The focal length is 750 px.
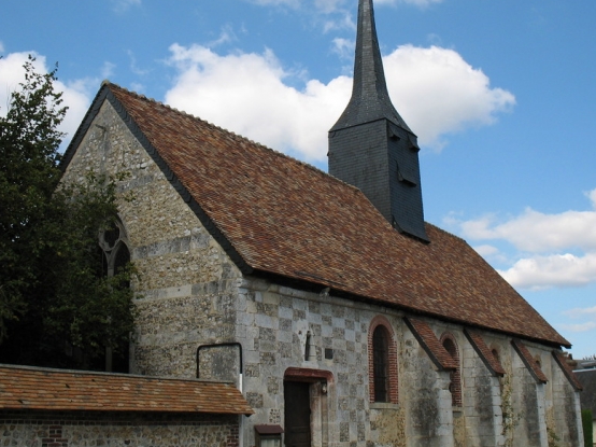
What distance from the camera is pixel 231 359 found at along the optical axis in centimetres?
1381

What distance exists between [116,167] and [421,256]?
11183 mm

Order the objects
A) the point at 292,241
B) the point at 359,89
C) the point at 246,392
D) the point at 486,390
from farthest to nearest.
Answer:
the point at 359,89
the point at 486,390
the point at 292,241
the point at 246,392

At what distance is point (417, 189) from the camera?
26.5m

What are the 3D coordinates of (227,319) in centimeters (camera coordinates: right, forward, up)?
(-131, 1398, -178)

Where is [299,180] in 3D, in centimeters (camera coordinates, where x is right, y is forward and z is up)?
(5, 2140, 123)

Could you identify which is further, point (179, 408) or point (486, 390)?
point (486, 390)

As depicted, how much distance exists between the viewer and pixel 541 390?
25.1 meters

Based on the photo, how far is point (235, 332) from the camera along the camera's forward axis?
13.8 meters

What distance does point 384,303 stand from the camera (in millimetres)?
17861

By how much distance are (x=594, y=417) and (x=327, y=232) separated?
44.1m

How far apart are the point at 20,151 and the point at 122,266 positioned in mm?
3276

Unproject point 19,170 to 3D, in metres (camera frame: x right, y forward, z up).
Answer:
(-5.66, 15.30, 1.07)

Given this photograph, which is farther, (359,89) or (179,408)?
(359,89)

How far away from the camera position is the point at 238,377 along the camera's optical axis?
13.7 m

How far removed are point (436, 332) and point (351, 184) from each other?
6.66 meters

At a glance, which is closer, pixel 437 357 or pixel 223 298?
pixel 223 298

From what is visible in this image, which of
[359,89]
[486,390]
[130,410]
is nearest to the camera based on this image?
[130,410]

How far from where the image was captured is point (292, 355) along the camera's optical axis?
15.1 meters

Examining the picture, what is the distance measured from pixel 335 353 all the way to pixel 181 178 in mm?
5026

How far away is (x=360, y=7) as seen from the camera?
2757 centimetres

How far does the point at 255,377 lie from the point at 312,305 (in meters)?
2.46

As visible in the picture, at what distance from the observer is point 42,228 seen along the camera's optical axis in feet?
46.3
